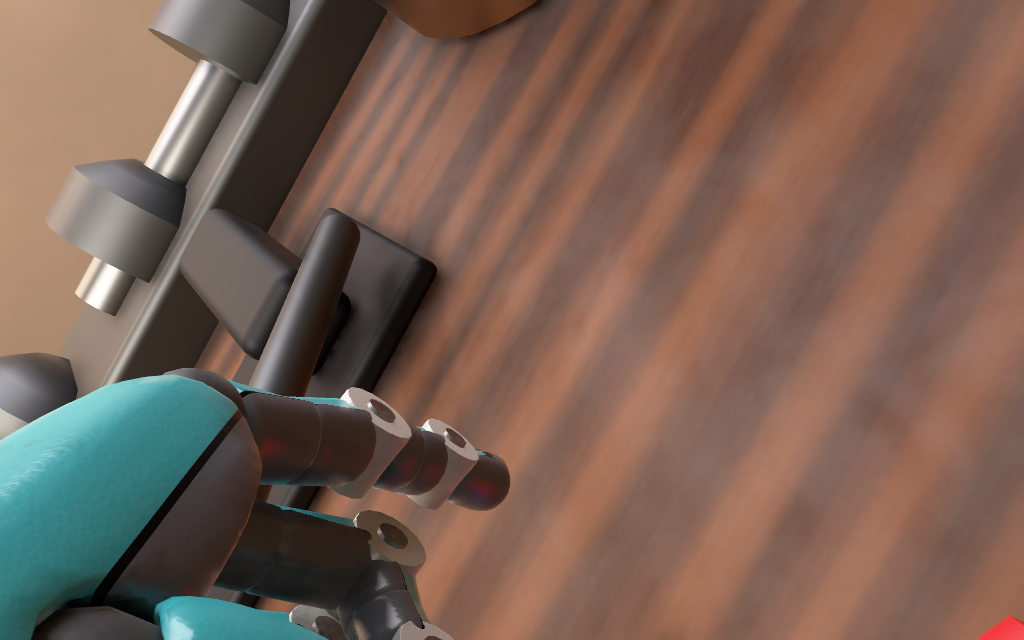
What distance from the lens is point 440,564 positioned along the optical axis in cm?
34.7

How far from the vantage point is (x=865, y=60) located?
0.947 feet

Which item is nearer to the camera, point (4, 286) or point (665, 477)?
point (665, 477)

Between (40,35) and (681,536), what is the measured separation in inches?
79.43

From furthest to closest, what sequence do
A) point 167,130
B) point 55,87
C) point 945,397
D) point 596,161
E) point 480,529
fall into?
point 55,87 > point 167,130 > point 596,161 > point 480,529 > point 945,397

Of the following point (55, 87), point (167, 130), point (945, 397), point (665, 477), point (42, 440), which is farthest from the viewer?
point (55, 87)

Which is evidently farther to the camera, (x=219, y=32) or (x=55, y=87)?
(x=55, y=87)

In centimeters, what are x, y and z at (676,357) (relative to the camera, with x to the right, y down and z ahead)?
(5.5, 1.3, 29.8)

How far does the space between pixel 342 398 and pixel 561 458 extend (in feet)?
0.701

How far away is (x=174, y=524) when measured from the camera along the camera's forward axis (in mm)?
66

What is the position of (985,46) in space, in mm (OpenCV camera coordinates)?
(137, -79, 257)

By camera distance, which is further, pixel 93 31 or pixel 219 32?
pixel 93 31

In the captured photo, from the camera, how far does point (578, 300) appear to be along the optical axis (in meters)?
0.349

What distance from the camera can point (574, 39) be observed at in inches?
16.92

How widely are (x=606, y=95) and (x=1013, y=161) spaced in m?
0.188

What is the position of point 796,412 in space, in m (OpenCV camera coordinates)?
(0.082, 0.027, 0.256)

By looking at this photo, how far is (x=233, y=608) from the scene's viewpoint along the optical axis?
5.9cm

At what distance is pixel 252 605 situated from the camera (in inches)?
17.16

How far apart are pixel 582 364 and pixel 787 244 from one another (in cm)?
8.9

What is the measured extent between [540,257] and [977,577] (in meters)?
0.217

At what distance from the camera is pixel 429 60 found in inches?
21.58

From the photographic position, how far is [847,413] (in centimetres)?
24.4
